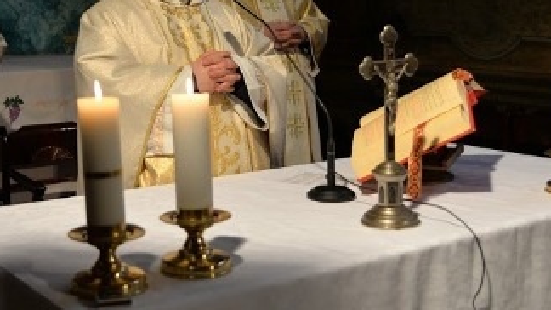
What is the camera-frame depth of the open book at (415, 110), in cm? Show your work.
Opposite edges: (351, 154), (482, 93)
Actual size across the line of sight ≈ 36.6 cm
Size in pixels = √((482 − 351)² + (154 − 93)²) = 145 px
Focal length ≈ 1040 px
Distance from the camera = focal length × actual size / size in pixels = 1040 × 36.6 / 145 = 262.5 cm
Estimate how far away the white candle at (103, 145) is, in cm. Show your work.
Opposite edges: (96, 81), (103, 227)
Actual size across the line of sight ≈ 24.9 cm
Size in pixels = √((103 − 96)² + (227 − 81)²) = 146 px
Distance from the camera = focal length × actual size / size in pixels = 1040 × 24.9 / 146 = 177.4 cm
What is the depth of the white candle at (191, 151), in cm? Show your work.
Opposite edges: (189, 92), (193, 211)
Actual size across the line of sight ≈ 21.8 cm
Size in pixels = √((193 − 189)² + (211 − 92)²) = 119 px
Distance from the camera = focal length × actual size / size in pixels = 1040 × 21.8 / 119 = 190.5 cm
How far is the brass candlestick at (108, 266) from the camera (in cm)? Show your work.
Opposite edges: (108, 226), (108, 305)
Actual size across the line of sight ≈ 13.9 cm
Size in pixels = 305 − 226 = 79 px
Distance from the camera = focal length × actual size / size in pixels = 1040 × 13.9 / 79 = 183.0 cm
